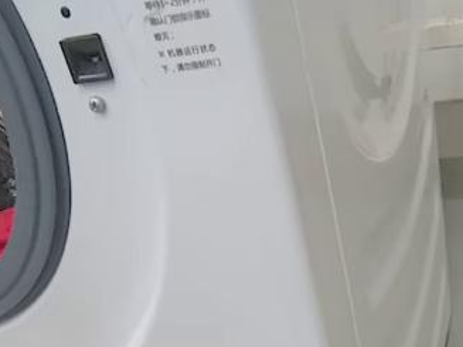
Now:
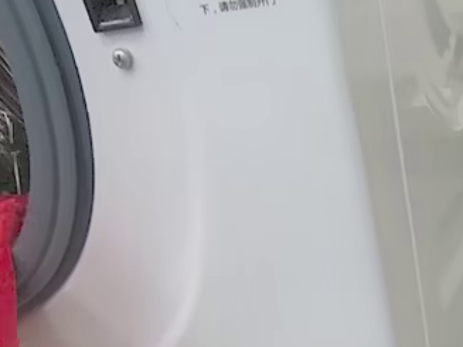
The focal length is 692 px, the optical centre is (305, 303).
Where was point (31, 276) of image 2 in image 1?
[11, 289]
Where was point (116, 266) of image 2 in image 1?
[86, 281]
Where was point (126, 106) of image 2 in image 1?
[100, 144]
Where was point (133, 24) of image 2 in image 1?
[107, 78]
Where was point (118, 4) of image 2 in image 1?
[93, 62]
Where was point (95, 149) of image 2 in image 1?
[72, 179]
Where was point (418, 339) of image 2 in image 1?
[348, 337]
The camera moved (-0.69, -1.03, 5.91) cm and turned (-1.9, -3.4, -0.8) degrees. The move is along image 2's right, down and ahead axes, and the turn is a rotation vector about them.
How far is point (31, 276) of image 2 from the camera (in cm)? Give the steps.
Same point in image 1: (11, 289)
Lens distortion: small
Without the rotation = (11, 289) rotated by (1.9, 3.4, 0.8) degrees = (58, 263)
Parallax in x = 58 - 31 = 27 px
Pixels from centre = 58 - 305 = -247 px
Depth = (focal length * move right - pixels from centre * move ahead) / parallax = (692 * (-0.69) - (-247) * 5.91) / 27 = (-477.48 - (-1459.77)) / 27 = 982.29 / 27 = 36.4 cm
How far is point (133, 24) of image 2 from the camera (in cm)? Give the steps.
Same point in image 1: (107, 78)
Lens distortion: small
Without the rotation = (107, 78) rotated by (1.9, 3.4, 0.8) degrees = (152, 53)
Parallax in y = 53 - 24 = 29 px
Pixels from centre = 53 - 303 = -250 px
Depth = (focal length * move down - pixels from centre * move ahead) / parallax = (692 * (-1.03) - (-250) * 5.91) / 29 = (-712.76 - (-1477.5)) / 29 = 764.74 / 29 = 26.4 cm
